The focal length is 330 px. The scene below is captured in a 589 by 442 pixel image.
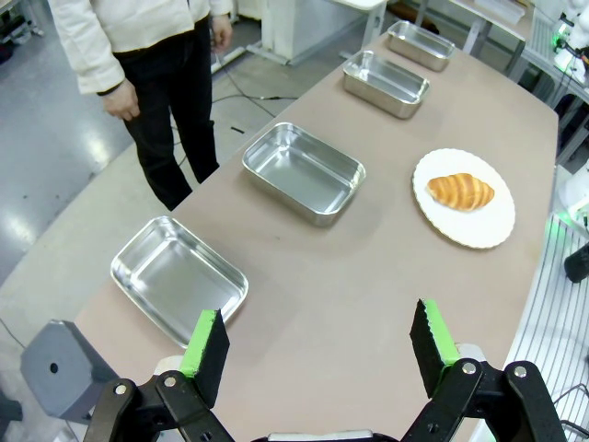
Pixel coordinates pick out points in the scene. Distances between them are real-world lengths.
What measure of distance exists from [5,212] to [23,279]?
0.533 meters

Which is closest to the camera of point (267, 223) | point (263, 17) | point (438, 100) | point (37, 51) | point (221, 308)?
point (221, 308)

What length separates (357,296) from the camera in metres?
0.487

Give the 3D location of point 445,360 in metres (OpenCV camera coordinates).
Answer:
(0.049, 0.044, 0.095)

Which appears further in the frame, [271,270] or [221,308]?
[271,270]

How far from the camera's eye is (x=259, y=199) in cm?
55.7

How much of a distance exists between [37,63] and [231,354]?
3.476 meters

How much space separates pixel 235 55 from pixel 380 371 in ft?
7.467

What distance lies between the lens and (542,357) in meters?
0.576

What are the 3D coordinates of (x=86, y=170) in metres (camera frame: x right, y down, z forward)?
(-1.208, -0.321, 1.668)

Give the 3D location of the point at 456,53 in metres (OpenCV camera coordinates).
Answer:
(0.503, -0.536, 0.861)

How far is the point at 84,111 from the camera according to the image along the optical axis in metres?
1.896

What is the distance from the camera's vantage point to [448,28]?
2.724 m

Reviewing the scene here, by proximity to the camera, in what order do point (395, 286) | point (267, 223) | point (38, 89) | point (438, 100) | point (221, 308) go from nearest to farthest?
point (221, 308) < point (395, 286) < point (267, 223) < point (438, 100) < point (38, 89)

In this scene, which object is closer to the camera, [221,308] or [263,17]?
[221,308]

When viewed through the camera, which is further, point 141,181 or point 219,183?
point 141,181

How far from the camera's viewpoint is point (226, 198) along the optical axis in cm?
55.4

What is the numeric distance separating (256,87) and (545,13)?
79.06 inches

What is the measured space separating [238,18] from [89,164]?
1.776 metres

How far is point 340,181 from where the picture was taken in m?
0.580

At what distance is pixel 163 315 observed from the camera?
1.475ft

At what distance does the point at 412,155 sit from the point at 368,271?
0.274m

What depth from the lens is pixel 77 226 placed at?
4.933 ft
